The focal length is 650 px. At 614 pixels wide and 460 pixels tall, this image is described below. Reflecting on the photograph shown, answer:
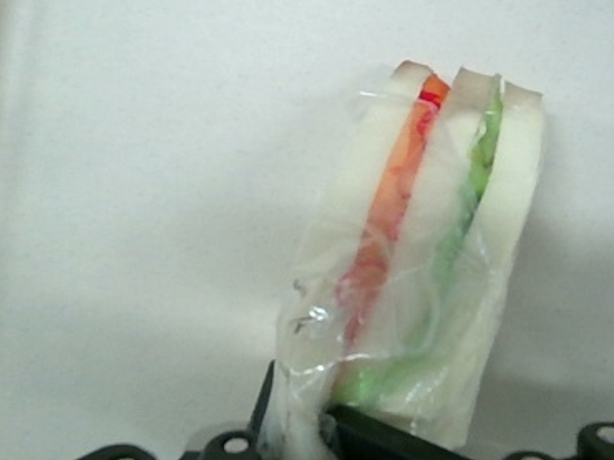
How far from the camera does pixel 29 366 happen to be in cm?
24.5

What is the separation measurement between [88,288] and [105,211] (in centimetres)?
2.8

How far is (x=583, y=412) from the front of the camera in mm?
214

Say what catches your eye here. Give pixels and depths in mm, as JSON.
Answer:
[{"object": "sandwich", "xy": [423, 263], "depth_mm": 133}, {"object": "tray", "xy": [128, 80], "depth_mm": 222}]

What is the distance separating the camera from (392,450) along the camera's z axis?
0.384ft

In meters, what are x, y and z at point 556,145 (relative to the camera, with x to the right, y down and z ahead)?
(0.081, -0.027, 0.201)

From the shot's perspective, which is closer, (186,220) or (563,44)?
(563,44)

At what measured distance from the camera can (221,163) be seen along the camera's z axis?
0.222 metres

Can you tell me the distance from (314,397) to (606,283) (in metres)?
0.127

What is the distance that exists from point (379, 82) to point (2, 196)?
0.138 meters

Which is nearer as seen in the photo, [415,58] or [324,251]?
[324,251]

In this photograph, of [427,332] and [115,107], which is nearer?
[427,332]

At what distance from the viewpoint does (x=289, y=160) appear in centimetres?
21.7

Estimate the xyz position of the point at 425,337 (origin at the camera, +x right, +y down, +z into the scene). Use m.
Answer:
(0.024, 0.022, 0.129)

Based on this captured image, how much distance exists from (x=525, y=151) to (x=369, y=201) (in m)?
0.039

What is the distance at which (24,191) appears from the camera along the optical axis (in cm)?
23.5

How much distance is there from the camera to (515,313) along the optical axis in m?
0.212

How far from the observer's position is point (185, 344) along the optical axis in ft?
0.768
